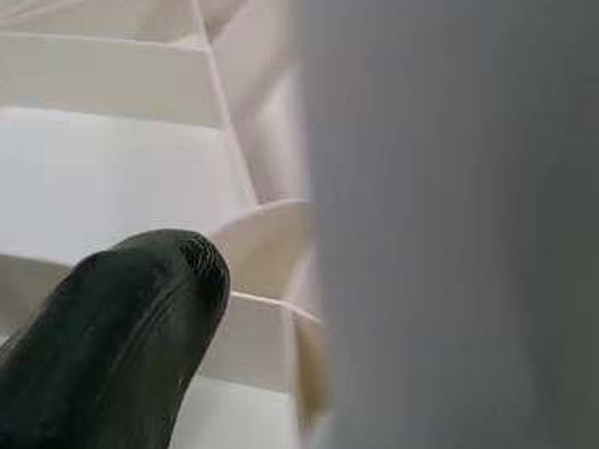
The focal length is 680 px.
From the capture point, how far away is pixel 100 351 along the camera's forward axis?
0.065m

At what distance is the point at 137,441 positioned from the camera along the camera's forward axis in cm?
6.7

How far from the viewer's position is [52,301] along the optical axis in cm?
7.4

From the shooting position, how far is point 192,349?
0.268 ft

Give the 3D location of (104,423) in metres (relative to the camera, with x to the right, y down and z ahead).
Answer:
(-0.017, 0.018, 0.062)

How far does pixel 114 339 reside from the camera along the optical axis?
67 millimetres

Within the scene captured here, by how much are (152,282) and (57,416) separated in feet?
0.066

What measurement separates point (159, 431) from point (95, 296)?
0.60 inches

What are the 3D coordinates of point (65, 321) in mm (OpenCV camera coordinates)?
(-22, 9, 68)

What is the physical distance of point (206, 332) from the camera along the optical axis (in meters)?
0.087

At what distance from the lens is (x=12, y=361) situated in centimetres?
6.5

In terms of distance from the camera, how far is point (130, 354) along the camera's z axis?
0.222ft

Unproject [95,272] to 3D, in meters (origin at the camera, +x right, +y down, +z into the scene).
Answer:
(-0.022, 0.005, 0.077)

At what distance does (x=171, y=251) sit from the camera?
8.5 centimetres
